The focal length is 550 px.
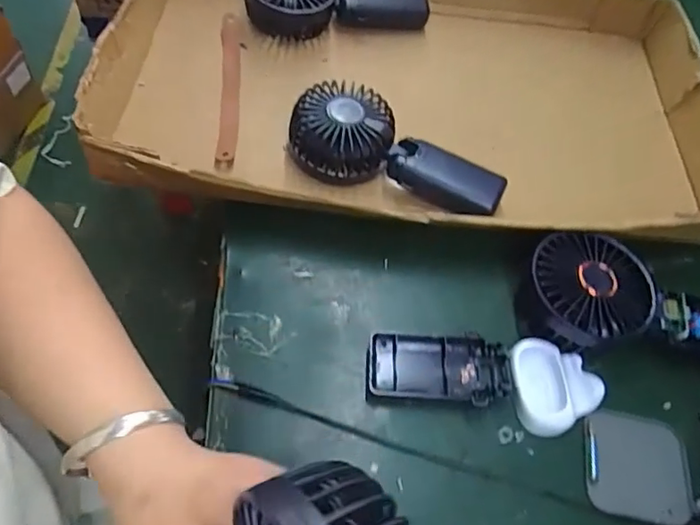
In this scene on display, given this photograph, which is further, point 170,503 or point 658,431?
point 658,431

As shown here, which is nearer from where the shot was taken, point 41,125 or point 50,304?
point 50,304

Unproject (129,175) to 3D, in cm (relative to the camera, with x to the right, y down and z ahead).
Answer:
(-17.0, -6.7, 41.9)

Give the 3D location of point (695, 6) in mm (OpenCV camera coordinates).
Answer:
(466, -345, 738)

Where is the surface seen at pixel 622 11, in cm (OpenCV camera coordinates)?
(27.8, -25.6, 55.7)

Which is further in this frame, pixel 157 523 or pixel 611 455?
pixel 611 455

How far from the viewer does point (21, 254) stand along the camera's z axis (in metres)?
0.334

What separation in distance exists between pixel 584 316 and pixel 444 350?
0.096 meters

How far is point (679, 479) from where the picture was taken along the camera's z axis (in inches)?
13.87

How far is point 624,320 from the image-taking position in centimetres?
36.7

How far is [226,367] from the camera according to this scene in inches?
14.54

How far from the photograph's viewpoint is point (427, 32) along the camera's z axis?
0.583 m

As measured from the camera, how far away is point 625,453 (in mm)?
360

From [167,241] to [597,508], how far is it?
1.088 m

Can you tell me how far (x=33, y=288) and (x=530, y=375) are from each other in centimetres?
32.1

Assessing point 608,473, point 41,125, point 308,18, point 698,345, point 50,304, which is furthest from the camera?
point 41,125

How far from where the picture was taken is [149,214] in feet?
4.146

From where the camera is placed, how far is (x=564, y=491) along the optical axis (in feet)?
1.138

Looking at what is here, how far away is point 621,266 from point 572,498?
0.162m

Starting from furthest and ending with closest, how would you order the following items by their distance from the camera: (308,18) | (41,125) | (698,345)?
(41,125)
(308,18)
(698,345)

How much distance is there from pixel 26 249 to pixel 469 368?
0.298 meters

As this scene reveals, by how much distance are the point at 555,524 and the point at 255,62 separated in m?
0.468

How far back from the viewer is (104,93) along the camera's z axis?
44.6cm
